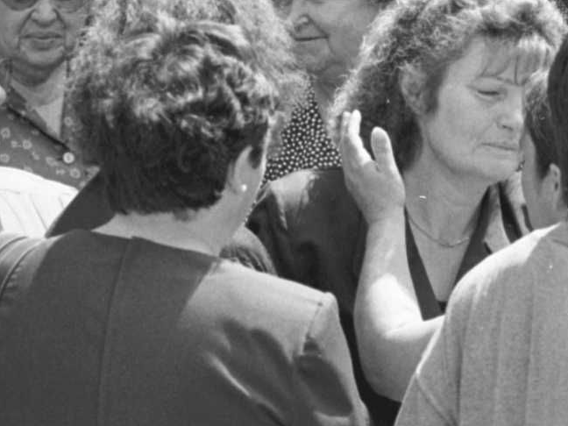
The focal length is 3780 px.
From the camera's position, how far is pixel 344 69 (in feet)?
25.1

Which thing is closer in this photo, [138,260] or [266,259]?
[138,260]

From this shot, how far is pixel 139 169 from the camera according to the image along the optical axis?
4.99 metres

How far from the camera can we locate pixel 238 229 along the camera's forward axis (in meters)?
5.67

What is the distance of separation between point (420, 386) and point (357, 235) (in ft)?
3.97

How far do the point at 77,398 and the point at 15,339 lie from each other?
0.54 feet

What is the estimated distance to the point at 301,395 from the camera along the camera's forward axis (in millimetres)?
4833

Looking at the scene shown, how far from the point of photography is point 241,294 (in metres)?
4.87

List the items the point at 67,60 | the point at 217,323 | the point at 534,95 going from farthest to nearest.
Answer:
the point at 67,60, the point at 534,95, the point at 217,323

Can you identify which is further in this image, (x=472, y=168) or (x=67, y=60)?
(x=67, y=60)

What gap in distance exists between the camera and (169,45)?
5.09 meters

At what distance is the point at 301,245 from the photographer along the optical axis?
20.8 feet

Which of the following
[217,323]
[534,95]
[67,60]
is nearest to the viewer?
[217,323]

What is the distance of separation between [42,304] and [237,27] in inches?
19.7

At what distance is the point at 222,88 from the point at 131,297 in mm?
313

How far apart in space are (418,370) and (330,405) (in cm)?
39

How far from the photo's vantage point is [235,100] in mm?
4991

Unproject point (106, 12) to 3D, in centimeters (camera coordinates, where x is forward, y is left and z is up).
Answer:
(548, 26, 29)

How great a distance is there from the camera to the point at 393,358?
19.3ft

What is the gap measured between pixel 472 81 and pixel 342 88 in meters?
0.50

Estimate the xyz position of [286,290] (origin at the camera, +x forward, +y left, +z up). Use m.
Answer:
(4.92, 0.00, -0.10)

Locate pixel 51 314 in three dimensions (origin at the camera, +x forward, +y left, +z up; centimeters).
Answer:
(497, 31, -13)
